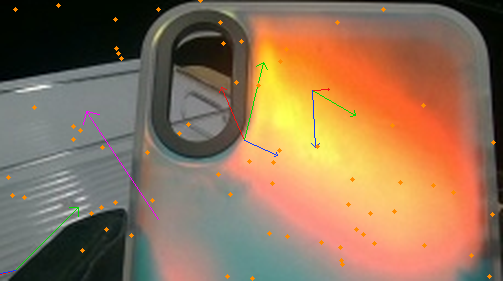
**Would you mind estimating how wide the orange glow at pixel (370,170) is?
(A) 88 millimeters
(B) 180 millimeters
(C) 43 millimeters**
C

